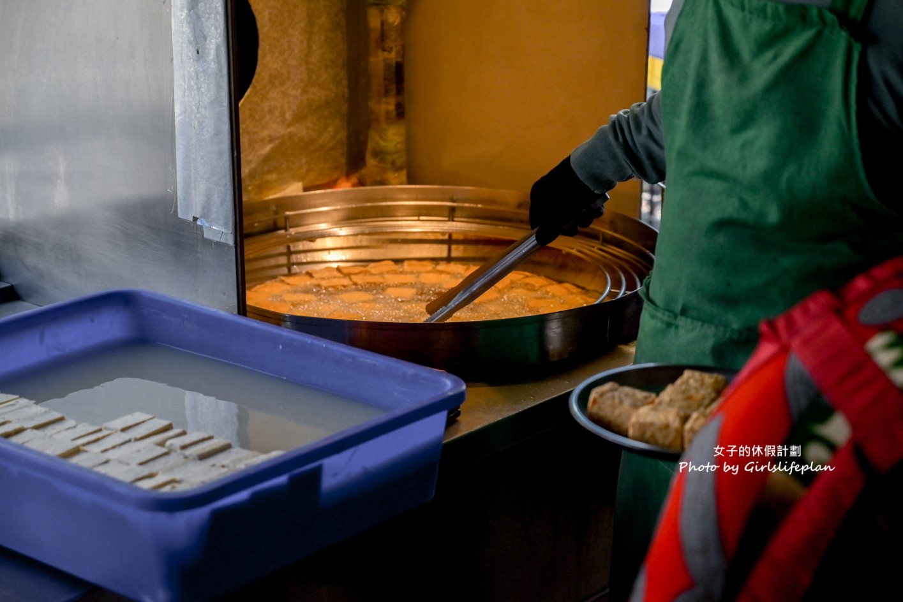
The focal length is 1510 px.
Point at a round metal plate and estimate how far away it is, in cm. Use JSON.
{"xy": [639, 382], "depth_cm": 193.8}
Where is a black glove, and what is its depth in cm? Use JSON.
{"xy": [561, 203], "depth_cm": 239.8}
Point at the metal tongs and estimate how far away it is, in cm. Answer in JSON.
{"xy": [496, 269], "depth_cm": 243.0}
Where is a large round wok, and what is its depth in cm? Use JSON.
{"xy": [454, 240], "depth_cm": 310.7}
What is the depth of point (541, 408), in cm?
231.7
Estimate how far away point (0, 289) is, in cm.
268.6
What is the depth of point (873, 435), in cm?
161.9
